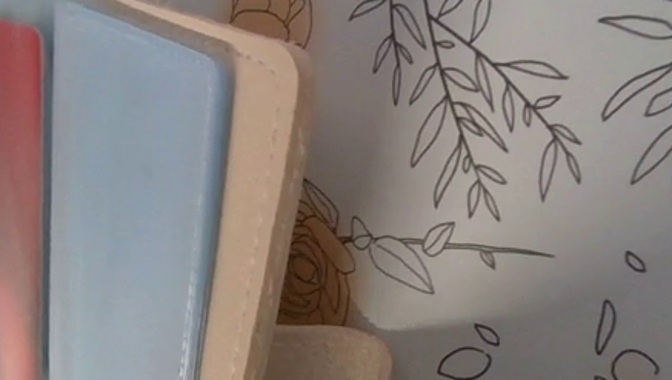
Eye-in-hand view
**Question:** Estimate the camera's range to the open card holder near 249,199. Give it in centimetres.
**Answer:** roughly 8.4 cm

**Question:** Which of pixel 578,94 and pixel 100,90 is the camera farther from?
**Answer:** pixel 100,90

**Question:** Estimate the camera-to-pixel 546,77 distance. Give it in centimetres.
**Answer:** roughly 8.0 cm

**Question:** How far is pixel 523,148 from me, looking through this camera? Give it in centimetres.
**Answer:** roughly 8.3 cm

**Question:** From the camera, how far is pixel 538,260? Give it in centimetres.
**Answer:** roughly 8.4 cm

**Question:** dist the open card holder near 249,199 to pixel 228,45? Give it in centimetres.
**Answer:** roughly 2.0 cm

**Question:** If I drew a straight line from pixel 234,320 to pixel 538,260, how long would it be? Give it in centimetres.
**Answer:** roughly 4.1 cm

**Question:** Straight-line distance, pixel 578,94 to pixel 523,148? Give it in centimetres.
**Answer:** roughly 0.9 cm

